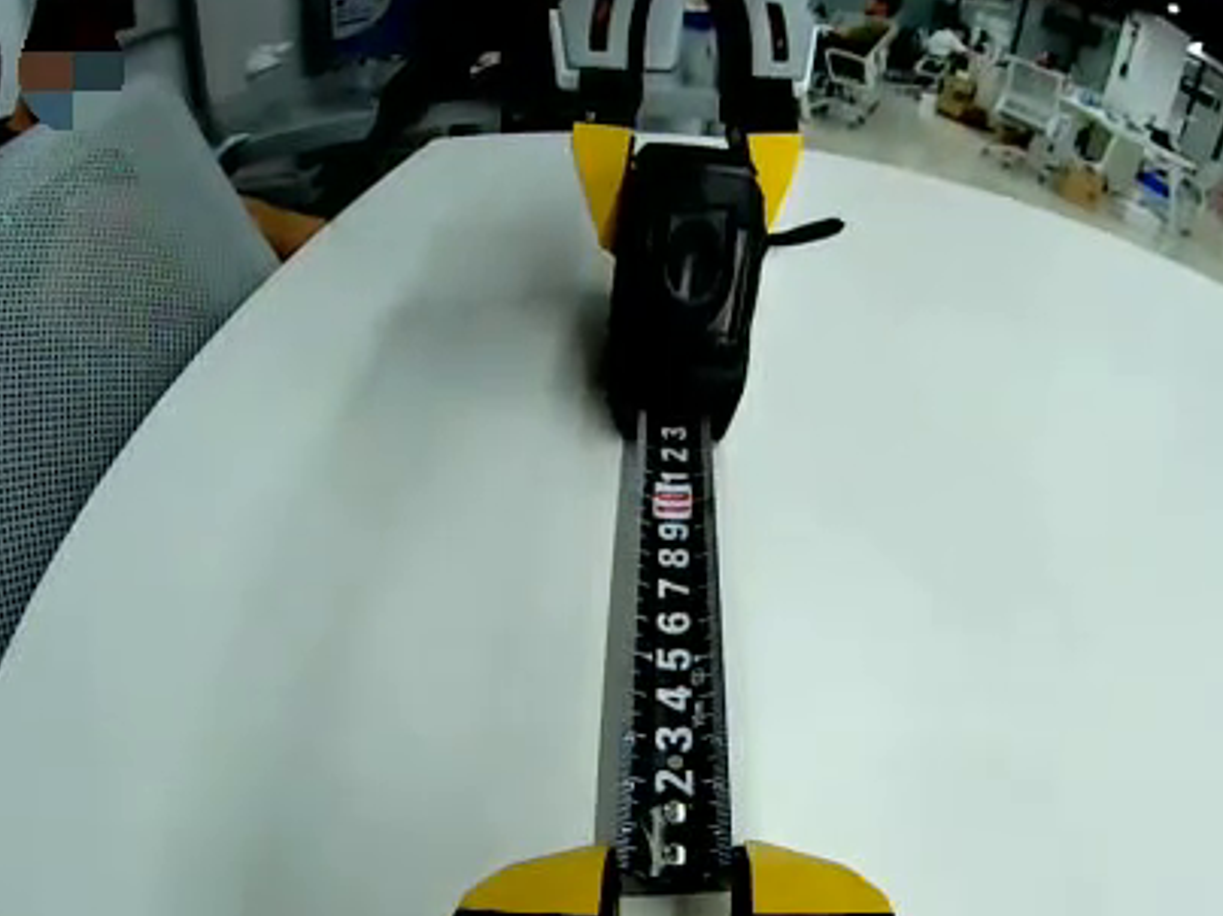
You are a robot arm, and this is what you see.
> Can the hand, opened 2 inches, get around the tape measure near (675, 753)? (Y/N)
Y
